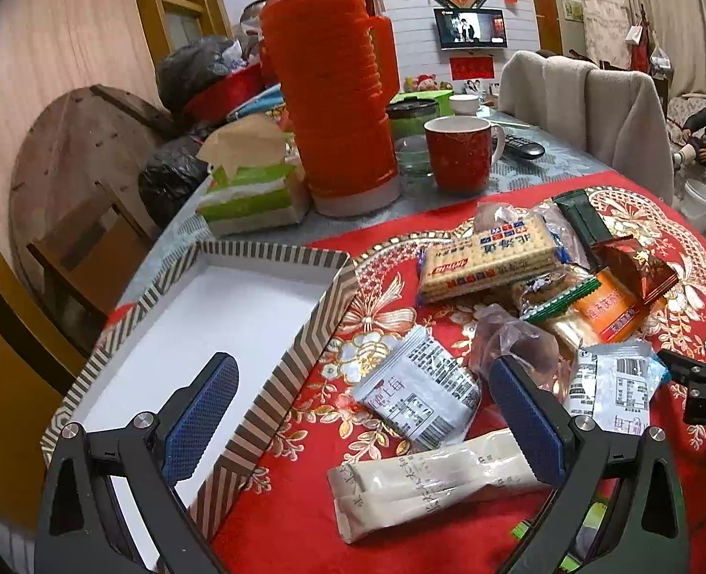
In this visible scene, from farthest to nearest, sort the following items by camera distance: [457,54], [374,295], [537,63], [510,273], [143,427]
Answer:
[457,54], [537,63], [374,295], [510,273], [143,427]

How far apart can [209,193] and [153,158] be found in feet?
1.882

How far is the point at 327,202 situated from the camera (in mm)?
358

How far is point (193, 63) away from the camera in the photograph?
87.9 centimetres

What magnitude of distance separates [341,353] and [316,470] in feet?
0.297

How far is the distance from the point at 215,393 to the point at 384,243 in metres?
0.247

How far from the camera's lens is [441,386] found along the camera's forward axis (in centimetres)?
16.2

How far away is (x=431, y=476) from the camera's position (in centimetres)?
12.4

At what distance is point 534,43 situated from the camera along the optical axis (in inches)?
77.72

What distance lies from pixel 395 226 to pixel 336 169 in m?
0.094

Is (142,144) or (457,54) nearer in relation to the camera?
(142,144)

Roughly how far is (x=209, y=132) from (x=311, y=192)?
95.1 centimetres

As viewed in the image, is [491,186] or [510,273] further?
[491,186]

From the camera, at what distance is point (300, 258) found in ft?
0.910

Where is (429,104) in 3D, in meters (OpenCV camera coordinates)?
(0.101, -0.243, 0.345)

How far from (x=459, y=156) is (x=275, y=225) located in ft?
0.794

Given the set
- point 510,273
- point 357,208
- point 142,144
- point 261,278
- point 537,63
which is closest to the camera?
point 510,273

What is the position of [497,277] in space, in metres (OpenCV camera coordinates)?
(0.103, -0.006, 0.200)

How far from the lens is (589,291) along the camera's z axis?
6.18 inches

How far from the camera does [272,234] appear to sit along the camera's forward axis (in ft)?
1.266

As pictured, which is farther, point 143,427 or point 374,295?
point 374,295

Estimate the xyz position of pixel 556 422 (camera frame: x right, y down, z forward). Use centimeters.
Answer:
(5.7, 3.9, 6.6)

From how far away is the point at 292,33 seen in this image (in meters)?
0.217
